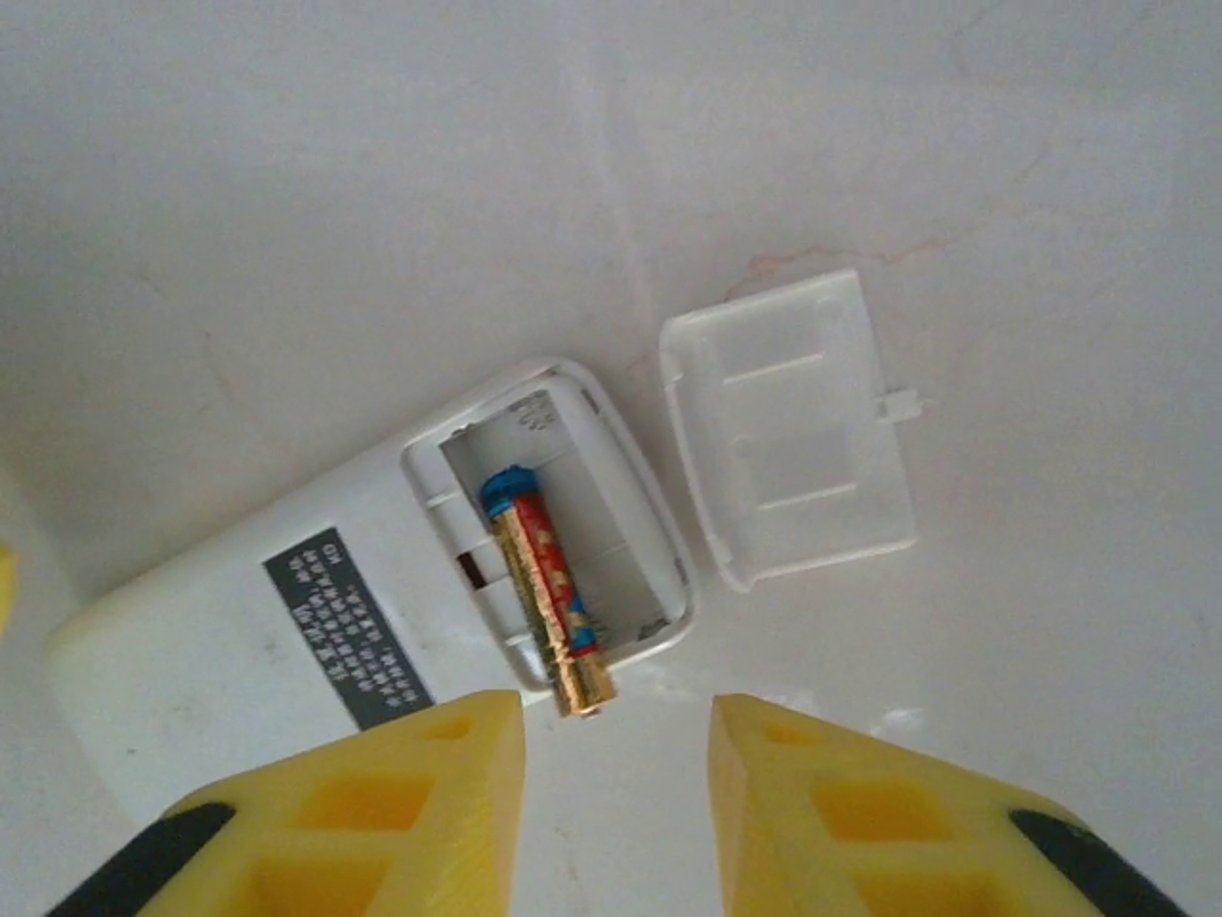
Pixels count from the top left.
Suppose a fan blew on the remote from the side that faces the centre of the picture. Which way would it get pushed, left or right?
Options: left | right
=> left
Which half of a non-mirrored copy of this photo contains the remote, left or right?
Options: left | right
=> left
